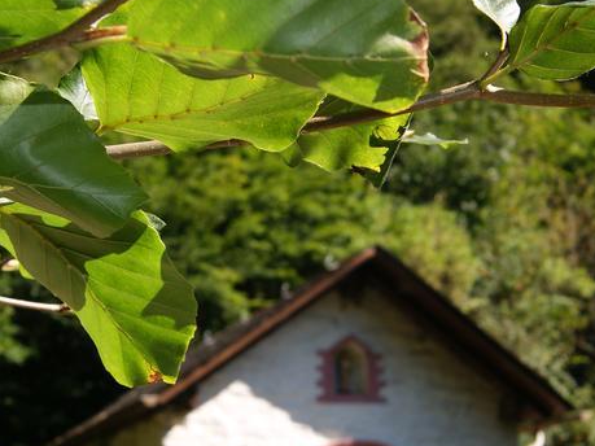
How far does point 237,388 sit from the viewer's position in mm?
11539

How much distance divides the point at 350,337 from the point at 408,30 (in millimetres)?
11493

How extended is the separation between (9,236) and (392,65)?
11.1 inches

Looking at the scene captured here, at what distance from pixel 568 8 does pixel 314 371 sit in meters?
11.3

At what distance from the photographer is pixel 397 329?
1214 centimetres

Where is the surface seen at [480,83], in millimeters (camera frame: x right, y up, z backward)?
(94, 72, -654)

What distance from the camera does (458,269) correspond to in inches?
746

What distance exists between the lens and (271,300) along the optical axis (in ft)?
68.1

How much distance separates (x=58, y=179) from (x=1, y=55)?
2.8 inches

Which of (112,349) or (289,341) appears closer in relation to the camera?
(112,349)

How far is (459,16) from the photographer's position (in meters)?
30.5

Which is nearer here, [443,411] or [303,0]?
[303,0]

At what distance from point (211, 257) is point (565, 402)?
8.95 metres

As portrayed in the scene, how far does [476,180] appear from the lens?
76.2 ft

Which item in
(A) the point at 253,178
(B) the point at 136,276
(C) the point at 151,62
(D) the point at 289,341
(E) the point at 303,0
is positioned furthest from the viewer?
(A) the point at 253,178

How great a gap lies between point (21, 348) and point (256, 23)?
62.7 ft

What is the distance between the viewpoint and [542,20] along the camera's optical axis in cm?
66

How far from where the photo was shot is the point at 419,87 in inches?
21.2

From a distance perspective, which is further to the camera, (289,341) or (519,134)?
(519,134)

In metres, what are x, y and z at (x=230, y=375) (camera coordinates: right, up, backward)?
(-0.62, -1.41, -11.51)

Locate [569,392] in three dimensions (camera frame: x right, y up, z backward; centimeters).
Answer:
(417, -260, -1909)

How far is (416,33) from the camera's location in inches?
20.8

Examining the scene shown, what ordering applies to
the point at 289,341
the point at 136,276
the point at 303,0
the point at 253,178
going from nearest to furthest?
the point at 303,0 → the point at 136,276 → the point at 289,341 → the point at 253,178
